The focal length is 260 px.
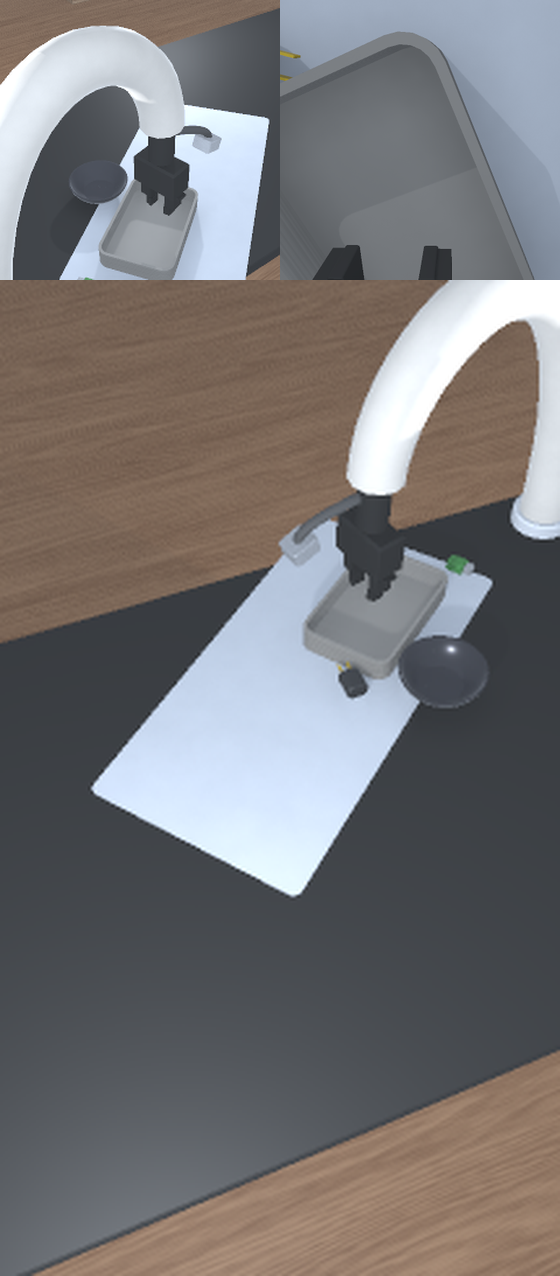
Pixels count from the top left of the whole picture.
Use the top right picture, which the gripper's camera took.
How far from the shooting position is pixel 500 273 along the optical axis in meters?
0.183

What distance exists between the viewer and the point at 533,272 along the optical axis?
183 mm

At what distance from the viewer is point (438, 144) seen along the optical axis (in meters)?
0.159

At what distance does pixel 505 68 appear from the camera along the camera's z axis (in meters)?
0.144

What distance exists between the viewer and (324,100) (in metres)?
0.160

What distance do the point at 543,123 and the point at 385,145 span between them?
0.317ft

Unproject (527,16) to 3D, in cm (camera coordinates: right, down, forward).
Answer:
(5.8, -6.6, 13.4)

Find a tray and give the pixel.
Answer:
[363,168]

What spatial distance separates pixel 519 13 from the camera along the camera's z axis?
0.442ft

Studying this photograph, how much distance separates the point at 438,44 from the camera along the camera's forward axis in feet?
0.475

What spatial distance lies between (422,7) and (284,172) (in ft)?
0.434

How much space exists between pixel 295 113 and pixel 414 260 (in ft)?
0.410

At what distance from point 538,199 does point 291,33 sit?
0.586 ft

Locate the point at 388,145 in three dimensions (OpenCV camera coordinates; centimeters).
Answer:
(-1.9, 0.4, 16.3)

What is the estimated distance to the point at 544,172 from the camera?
0.159 m
